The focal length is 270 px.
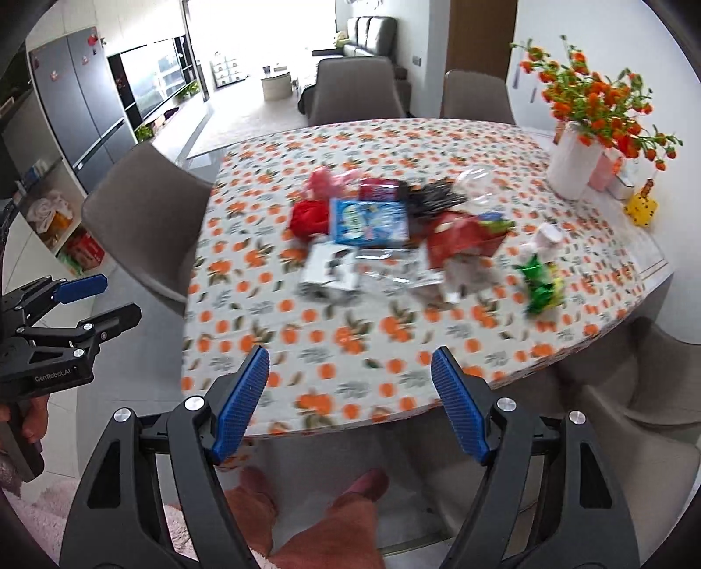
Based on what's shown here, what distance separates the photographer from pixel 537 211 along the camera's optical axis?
1.626ft

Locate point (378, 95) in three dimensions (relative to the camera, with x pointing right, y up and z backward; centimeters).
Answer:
(14.1, 93.1, -111.1)

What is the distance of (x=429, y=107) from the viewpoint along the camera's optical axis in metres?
2.06

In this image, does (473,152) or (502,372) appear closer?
(502,372)

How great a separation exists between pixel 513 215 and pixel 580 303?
0.767 feet

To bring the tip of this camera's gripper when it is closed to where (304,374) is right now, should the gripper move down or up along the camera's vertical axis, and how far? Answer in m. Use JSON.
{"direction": "down", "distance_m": 0.084}

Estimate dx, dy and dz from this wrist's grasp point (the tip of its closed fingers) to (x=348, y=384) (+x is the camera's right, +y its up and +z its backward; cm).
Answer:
(-0.3, -9.3, -19.5)

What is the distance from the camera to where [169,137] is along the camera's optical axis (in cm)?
255.2

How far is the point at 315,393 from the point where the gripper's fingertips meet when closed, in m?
0.22

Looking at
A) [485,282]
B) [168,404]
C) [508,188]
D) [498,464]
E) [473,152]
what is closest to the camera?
[498,464]

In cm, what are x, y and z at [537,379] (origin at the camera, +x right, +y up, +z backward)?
(51.3, -26.8, -57.2)

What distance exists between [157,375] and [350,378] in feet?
4.07

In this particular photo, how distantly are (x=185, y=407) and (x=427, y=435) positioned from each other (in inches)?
23.10

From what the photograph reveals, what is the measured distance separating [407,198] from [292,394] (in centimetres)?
32.3

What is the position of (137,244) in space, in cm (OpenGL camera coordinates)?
(-63.2, 11.0, -61.2)

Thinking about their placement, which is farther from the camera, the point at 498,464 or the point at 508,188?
the point at 508,188

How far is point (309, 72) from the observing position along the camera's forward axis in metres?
2.41

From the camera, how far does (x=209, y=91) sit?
3754 millimetres

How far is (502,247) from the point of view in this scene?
43.9 cm

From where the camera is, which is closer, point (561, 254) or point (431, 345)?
point (431, 345)

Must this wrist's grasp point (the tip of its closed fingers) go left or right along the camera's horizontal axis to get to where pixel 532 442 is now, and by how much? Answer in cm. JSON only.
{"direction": "right", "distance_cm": 5.5}

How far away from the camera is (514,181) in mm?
557

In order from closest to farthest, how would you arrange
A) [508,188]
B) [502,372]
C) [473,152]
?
[502,372], [508,188], [473,152]

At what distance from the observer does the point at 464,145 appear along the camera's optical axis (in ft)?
2.14

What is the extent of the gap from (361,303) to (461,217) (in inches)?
7.79

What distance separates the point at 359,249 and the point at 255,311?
0.20 metres

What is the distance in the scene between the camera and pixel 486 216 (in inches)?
13.65
